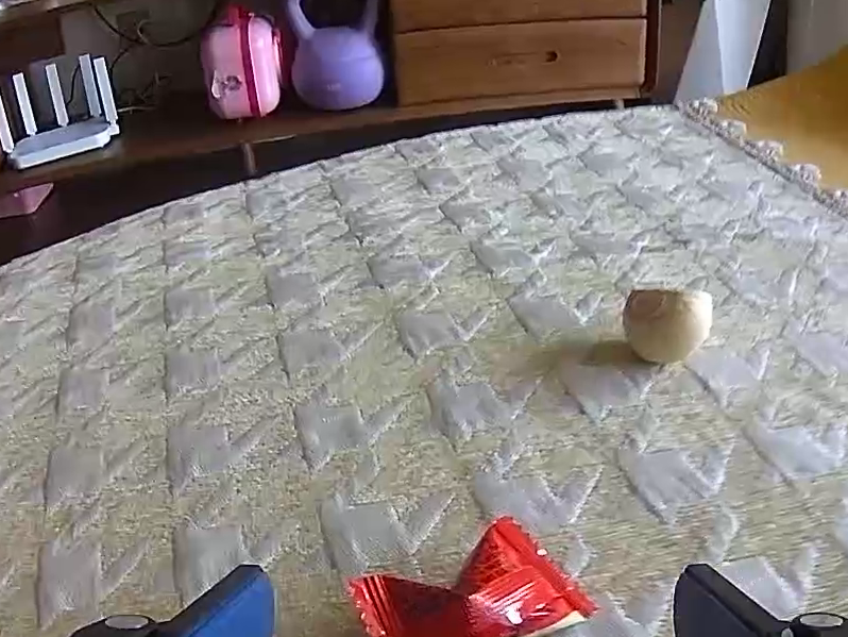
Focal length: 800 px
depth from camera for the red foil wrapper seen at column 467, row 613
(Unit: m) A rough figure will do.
0.17 m.
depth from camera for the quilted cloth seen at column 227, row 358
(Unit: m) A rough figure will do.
0.28 m.
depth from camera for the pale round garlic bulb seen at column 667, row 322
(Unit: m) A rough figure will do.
0.26 m.
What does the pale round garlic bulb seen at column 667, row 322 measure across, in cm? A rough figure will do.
3 cm.
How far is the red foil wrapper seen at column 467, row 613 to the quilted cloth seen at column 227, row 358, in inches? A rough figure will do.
6 in.
